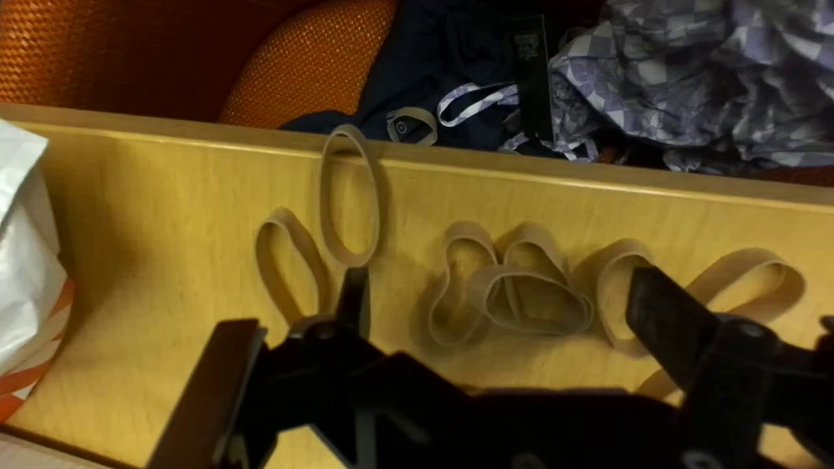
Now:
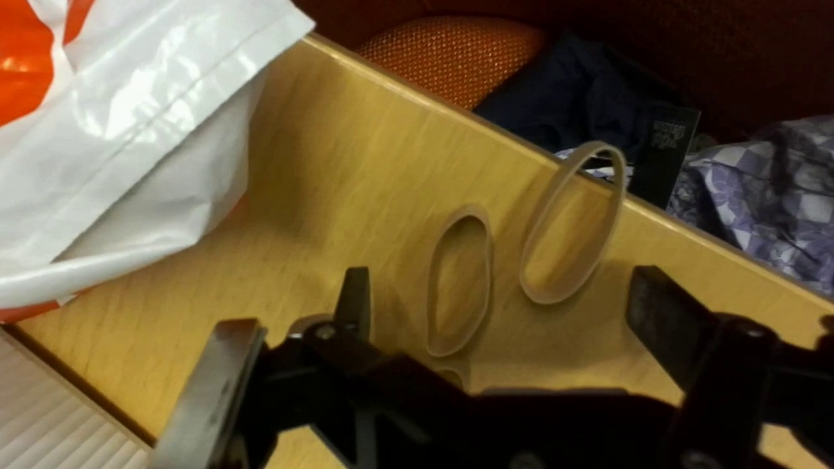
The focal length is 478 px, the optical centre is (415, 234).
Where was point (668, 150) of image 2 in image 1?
[533, 60]
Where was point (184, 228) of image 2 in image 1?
[25, 324]
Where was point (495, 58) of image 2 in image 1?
[365, 29]
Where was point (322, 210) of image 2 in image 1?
[172, 256]
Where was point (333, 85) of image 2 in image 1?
[127, 158]
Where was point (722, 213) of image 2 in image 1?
[594, 102]
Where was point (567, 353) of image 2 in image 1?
[409, 296]
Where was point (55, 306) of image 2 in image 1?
[20, 400]
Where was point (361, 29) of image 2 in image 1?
[232, 54]
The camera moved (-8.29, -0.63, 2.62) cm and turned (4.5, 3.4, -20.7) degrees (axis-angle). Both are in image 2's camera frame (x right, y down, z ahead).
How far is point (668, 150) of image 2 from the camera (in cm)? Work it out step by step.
Match in image 1: (533, 60)
Lens distortion: small
Corrected for the turn = (533, 60) rotated by (-4.5, -3.4, 20.7) degrees = (547, 149)
Disparity in x = 547 − 668 = -121 px
Pixels from centre = 547 − 415 = 132 px
Depth = (focal length × move right − pixels from centre × move ahead) / disparity = (478 × (-8.29) − 132 × 2.62) / (-121) = (-3962.62 − 345.84) / (-121) = -4308.46 / (-121) = 35.6 cm
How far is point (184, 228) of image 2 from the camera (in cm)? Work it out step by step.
Match in image 1: (25, 324)
Lens distortion: small
Corrected for the turn = (25, 324) rotated by (-4.5, -3.4, 20.7) degrees = (-41, 210)
Disparity in x = -41 − 184 = -225 px
Pixels from centre = -41 − 415 = -456 px
Depth = (focal length × move right − pixels from centre × move ahead) / disparity = (478 × (-8.29) − (-456) × 2.62) / (-225) = (-3962.62 − (-1194.72)) / (-225) = -2767.9 / (-225) = 12.3 cm
